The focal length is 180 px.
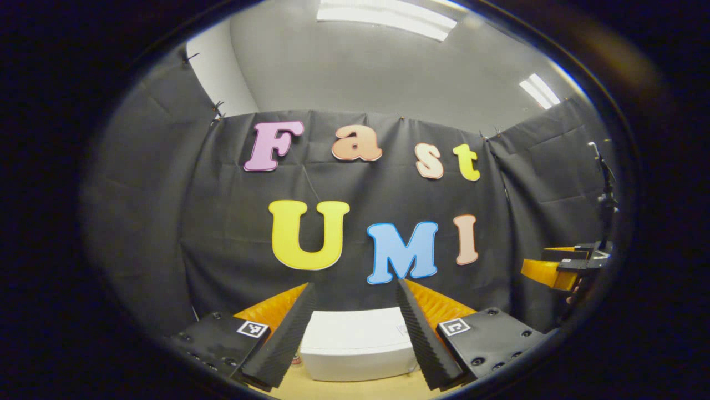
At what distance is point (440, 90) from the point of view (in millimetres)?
1672

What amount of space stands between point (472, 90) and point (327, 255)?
2716mm

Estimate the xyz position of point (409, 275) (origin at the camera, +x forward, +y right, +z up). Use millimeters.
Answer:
(728, 251, -380)

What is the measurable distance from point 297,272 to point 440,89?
2615 millimetres

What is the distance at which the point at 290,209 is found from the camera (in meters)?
0.72

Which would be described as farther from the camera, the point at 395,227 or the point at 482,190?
the point at 482,190

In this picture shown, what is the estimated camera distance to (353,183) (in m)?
0.81

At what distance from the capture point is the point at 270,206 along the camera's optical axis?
0.71m

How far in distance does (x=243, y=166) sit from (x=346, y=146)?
54.2 cm

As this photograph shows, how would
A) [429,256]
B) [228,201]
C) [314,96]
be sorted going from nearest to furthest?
[228,201] < [429,256] < [314,96]

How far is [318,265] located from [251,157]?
2.215 ft

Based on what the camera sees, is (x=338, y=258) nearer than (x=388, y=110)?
Yes

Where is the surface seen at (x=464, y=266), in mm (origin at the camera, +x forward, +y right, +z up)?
(780, 598, -393)

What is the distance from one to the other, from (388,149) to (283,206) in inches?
24.68

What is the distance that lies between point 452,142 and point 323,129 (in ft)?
2.82

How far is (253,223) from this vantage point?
0.67 m

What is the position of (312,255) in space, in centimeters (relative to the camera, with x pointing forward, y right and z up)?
(67.3, -17.2, -24.2)

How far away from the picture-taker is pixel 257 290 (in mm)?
574

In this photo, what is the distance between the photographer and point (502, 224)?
2.751 feet

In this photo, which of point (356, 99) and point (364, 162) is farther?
point (356, 99)

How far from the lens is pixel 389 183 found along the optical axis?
0.84 meters

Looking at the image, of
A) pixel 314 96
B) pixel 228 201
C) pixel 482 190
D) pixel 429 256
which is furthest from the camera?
pixel 314 96

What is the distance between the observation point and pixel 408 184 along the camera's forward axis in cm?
85.4
